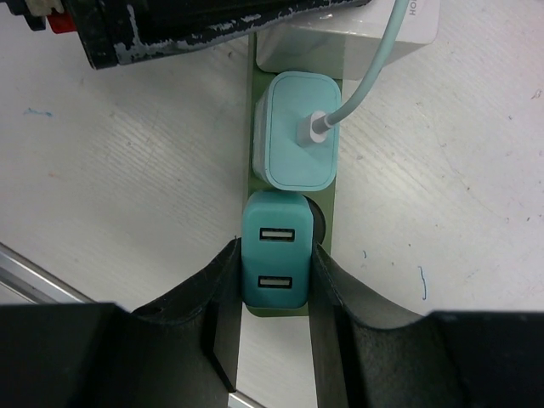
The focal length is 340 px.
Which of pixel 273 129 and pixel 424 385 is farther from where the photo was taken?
pixel 273 129

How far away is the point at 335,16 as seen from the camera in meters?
0.108

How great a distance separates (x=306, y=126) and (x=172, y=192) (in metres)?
0.118

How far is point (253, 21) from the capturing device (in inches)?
3.33

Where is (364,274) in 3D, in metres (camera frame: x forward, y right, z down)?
(0.216, 0.055, 0.042)

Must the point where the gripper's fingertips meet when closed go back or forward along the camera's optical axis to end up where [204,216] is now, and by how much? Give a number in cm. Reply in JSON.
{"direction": "forward", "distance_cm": 5.7}

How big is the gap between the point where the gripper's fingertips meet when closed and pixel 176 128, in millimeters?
100

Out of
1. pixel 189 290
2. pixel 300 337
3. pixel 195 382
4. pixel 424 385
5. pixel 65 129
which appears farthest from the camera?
pixel 300 337

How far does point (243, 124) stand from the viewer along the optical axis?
19.7 centimetres

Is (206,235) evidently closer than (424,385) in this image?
No

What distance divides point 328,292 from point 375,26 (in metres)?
0.087

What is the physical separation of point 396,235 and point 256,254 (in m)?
0.124

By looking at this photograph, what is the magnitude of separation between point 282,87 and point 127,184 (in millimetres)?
128

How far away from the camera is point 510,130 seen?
20.3 centimetres

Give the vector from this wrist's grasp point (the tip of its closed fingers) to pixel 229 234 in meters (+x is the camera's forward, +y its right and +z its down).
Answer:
(0.060, -0.029, -0.002)

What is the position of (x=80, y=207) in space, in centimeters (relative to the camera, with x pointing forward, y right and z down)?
(20.3, -12.2, -0.1)

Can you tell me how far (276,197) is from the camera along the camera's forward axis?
0.419 ft

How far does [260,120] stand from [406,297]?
16.1 cm

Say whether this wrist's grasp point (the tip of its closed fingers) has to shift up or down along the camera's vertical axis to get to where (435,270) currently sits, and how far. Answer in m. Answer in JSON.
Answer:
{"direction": "down", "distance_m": 0.022}

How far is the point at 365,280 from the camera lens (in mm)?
217

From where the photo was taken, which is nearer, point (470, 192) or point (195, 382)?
point (195, 382)

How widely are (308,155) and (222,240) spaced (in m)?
0.107

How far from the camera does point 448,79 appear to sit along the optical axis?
0.645 ft

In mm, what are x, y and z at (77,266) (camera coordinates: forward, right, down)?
(210, -127, 36)

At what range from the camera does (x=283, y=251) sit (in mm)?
121

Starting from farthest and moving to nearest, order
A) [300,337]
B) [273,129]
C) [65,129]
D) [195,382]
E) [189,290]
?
1. [300,337]
2. [65,129]
3. [273,129]
4. [189,290]
5. [195,382]

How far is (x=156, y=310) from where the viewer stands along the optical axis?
0.074m
